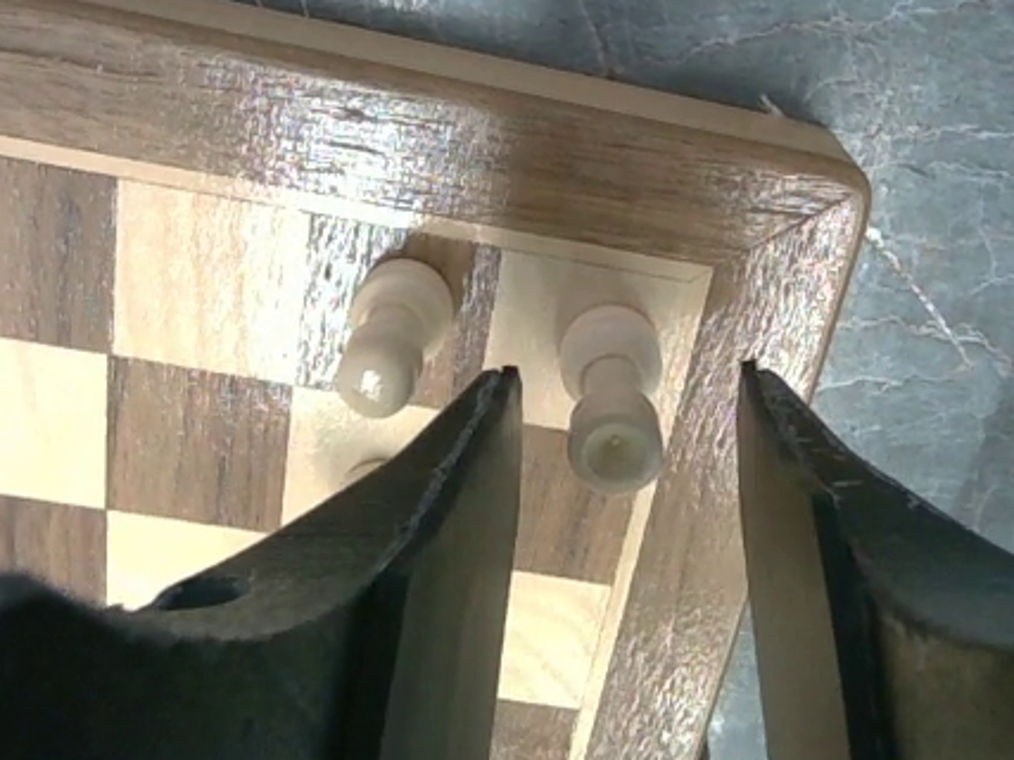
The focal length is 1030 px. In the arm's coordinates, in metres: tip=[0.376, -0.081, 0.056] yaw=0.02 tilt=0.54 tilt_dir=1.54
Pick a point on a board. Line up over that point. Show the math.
Board: at (20, 205)
Going straight down, the gripper lands at: (628, 394)
Offset right in the picture ≈ -0.093 m
Offset up in the picture ≈ 0.024 m
Picture right, in the arm's axes = (cos(yaw), sin(yaw)) = (cos(0.02), sin(0.02)) = (1.000, 0.020)
Picture up, in the arm's axes = (-sin(yaw), cos(yaw)) = (-0.020, 1.000)
Move = offset right · picture right + offset up · picture up = -0.093 · (1.000, 0.020) + 0.024 · (-0.020, 1.000) = (-0.093, 0.022) m
Target = tip + move = (0.376, -0.081) + (-0.093, 0.022) = (0.283, -0.059) m
Length of the move = √((-0.093)² + 0.022²) = 0.096 m
Already lined up (within 0.02 m)? 0.096 ≥ 0.02, so no
